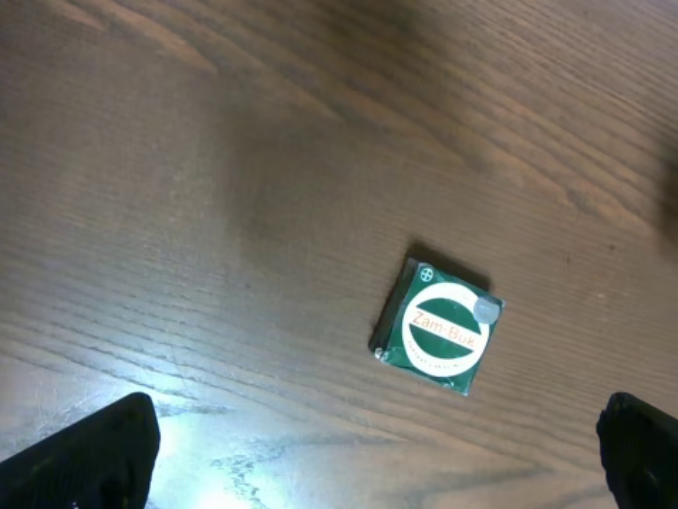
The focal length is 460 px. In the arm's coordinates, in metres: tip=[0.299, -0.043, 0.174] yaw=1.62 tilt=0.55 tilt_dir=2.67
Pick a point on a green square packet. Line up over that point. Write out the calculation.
Green square packet: pixel (442, 313)
Going straight down, the gripper lands at: (281, 320)
Gap right in the picture: about 0.089 m
Gap up in the picture: about 0.005 m
Picture right, in the arm's axes = (cos(yaw), sin(yaw)) = (cos(1.62), sin(1.62)) = (-0.049, 0.999)
Picture up, in the arm's axes = (-sin(yaw), cos(yaw)) = (-0.999, -0.049)
Move = gap right * picture right + gap up * picture up = 0.089 * (-0.049, 0.999) + 0.005 * (-0.999, -0.049) = (-0.009, 0.089) m
Target = tip + move = (0.299, -0.043) + (-0.009, 0.089) = (0.290, 0.046) m
Distance to move = sqrt((-0.009)^2 + 0.089^2) = 0.089 m
Lined up before the move (within 0.02 m)? 0.089 >= 0.02, so no
